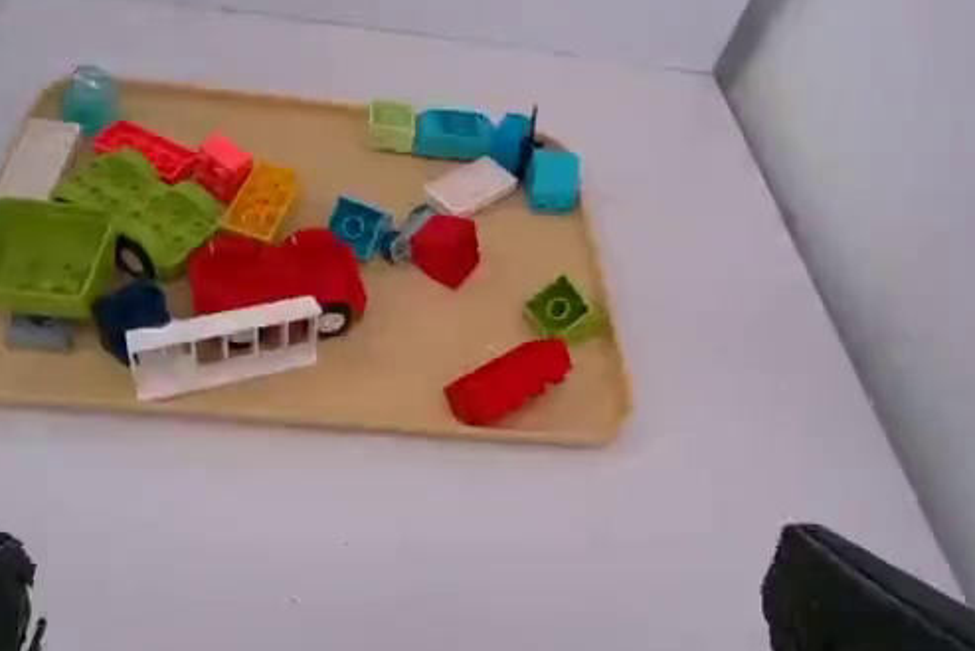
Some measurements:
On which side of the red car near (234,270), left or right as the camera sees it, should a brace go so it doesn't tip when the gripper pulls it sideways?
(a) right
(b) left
(a) right
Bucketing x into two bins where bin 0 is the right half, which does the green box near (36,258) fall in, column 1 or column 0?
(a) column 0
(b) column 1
(b) column 1
